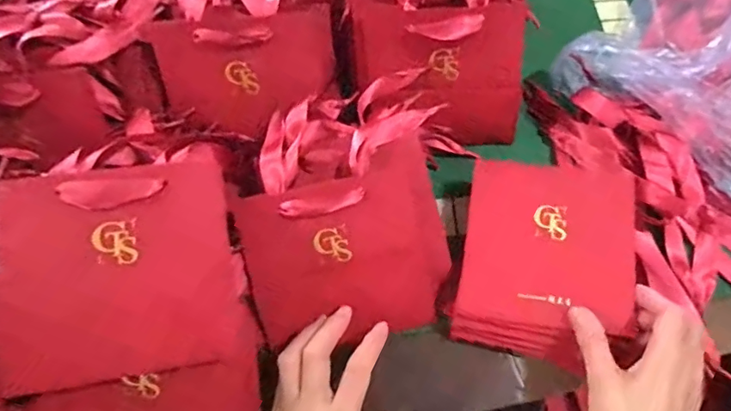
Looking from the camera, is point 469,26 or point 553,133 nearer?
point 469,26

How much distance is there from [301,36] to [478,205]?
0.719ft

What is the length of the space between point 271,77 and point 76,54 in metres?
0.151

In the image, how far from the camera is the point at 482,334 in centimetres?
40.5

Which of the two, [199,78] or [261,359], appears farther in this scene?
[199,78]

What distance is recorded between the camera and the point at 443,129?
1.519 feet

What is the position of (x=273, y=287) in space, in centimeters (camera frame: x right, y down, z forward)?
(-7.2, 6.6, 41.1)

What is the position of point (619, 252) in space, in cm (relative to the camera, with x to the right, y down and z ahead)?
(21.1, 3.9, 38.5)

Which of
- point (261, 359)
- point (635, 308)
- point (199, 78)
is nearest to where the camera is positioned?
point (635, 308)

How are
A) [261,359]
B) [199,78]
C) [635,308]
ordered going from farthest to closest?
[199,78] → [261,359] → [635,308]

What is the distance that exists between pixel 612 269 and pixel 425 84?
229 millimetres

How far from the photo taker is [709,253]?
1.339ft

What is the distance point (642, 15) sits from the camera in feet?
1.707

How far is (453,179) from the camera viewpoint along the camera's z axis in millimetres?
485

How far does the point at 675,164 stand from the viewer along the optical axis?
412mm

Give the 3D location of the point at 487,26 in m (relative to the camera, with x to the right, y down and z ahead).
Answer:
(0.111, -0.161, 0.429)

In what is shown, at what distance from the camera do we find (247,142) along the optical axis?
47.6 centimetres

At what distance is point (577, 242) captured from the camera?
394 millimetres

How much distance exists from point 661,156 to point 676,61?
91 millimetres

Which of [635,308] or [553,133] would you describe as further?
[553,133]

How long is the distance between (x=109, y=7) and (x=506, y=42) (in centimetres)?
35.1

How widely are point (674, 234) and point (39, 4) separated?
58.7 cm

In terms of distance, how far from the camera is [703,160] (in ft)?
1.302
